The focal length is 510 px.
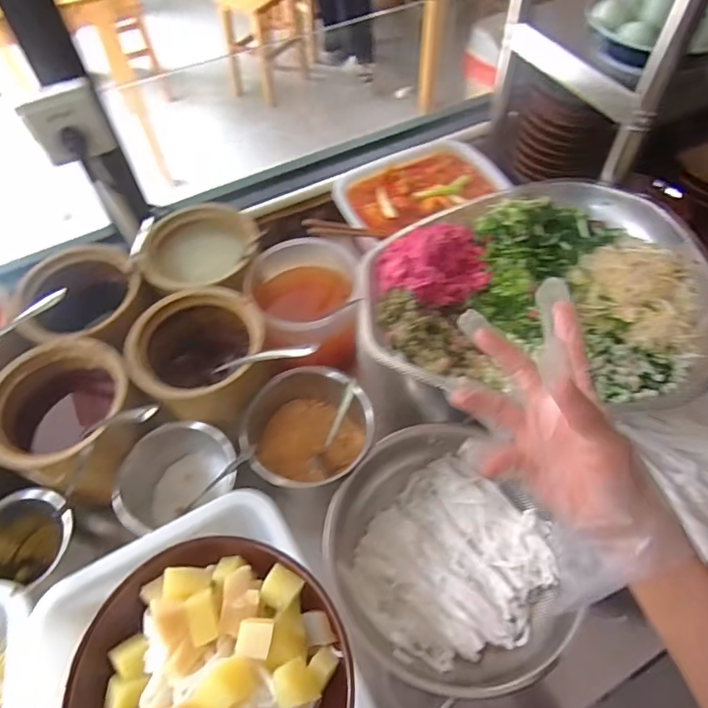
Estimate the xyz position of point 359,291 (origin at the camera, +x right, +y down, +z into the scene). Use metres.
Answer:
(0.007, -0.086, 0.702)

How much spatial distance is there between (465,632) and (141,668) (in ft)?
1.161

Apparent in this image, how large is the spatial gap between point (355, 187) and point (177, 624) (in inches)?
29.14

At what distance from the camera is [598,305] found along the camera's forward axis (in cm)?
68.8

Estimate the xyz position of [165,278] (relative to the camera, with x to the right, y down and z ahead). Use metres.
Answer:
(-0.262, -0.105, 0.705)

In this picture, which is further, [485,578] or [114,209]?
[114,209]

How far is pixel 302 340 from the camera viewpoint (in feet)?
2.198

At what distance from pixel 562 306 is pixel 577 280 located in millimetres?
381

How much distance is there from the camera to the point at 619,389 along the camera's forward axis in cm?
57.4

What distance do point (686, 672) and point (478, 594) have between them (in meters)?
0.274

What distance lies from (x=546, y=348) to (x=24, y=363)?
594 mm

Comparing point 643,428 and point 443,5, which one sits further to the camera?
point 443,5

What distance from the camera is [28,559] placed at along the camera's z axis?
2.071ft

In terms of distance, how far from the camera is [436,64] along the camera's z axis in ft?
8.460

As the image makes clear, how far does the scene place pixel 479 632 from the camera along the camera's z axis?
0.554 metres

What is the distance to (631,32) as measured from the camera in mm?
673

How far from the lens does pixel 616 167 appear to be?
74.8 centimetres

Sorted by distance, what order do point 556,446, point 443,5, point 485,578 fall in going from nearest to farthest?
point 556,446, point 485,578, point 443,5

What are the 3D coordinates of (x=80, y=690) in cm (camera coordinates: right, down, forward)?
(-18.0, 22.1, 32.9)

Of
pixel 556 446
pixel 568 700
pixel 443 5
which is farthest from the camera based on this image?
pixel 443 5

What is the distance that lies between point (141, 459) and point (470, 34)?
2.553 m

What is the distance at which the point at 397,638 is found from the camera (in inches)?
21.87

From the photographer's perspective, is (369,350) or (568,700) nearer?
(369,350)
